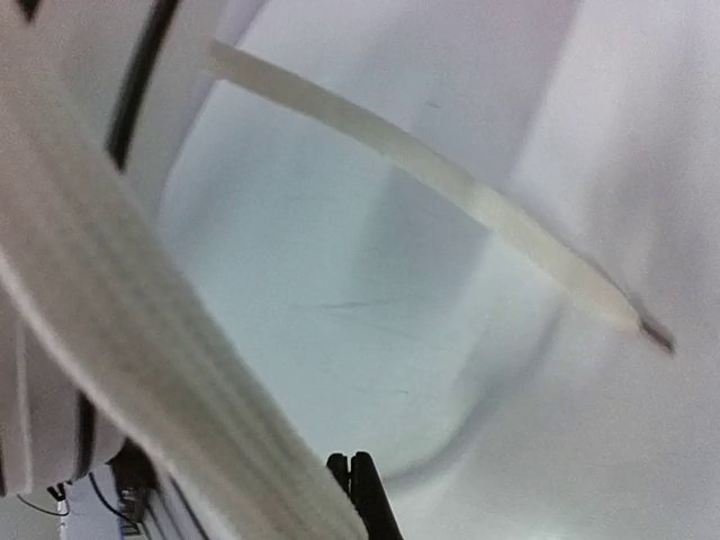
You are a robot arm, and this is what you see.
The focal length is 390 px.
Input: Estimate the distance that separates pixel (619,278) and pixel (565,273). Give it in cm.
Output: ~2.2 cm.
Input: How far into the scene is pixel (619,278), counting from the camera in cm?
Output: ~12.1 cm.
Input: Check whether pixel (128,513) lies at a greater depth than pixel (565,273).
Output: Yes.
